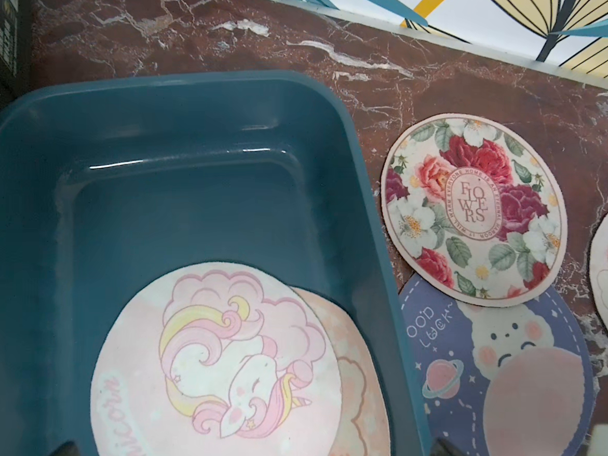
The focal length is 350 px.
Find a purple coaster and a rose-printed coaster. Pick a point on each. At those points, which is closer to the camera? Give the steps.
Purple coaster: pixel (502, 371), depth ≈ 28.9 cm
Rose-printed coaster: pixel (474, 211), depth ≈ 32.1 cm
Depths: 28.9 < 32.1
Closer: purple coaster
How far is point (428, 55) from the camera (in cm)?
36.2
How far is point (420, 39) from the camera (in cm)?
36.6
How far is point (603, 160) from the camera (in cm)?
35.3
